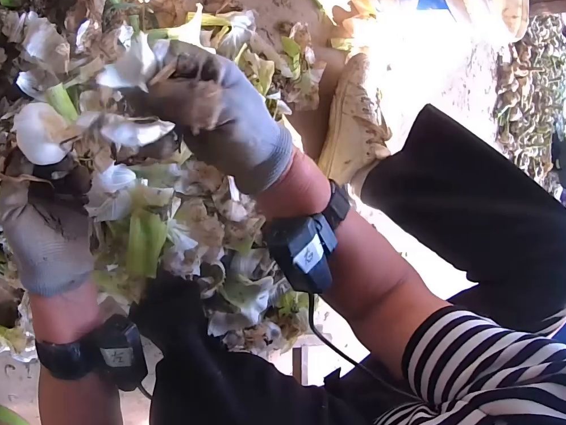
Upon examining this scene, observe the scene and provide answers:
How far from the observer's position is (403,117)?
2.194ft

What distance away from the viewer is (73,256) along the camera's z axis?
0.242 meters

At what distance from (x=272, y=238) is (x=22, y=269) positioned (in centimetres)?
19.8

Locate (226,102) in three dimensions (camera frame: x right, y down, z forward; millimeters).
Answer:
(-34, -67, 205)

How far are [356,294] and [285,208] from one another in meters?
0.108

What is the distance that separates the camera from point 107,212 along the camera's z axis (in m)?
0.306

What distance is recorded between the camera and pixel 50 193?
0.245 meters

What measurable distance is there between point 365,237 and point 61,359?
275mm

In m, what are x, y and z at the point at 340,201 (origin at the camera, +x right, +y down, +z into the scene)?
(0.048, -0.008, 0.288)

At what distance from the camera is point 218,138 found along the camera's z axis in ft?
0.735

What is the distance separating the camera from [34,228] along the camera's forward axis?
0.714 feet

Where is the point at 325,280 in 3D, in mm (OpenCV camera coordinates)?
(36, 55, 279)

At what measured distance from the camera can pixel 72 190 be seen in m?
0.258

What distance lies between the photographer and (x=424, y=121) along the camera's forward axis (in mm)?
454

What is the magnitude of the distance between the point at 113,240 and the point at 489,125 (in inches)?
42.73

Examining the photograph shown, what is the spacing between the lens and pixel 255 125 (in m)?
0.224
